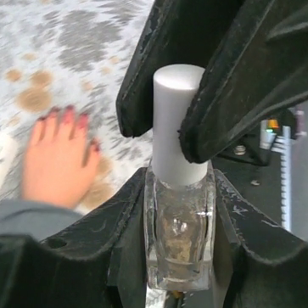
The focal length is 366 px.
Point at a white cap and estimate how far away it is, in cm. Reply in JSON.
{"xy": [175, 106], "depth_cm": 9.2}
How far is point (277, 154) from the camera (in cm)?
56.1
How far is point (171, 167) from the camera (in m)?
0.102
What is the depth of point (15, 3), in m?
0.624
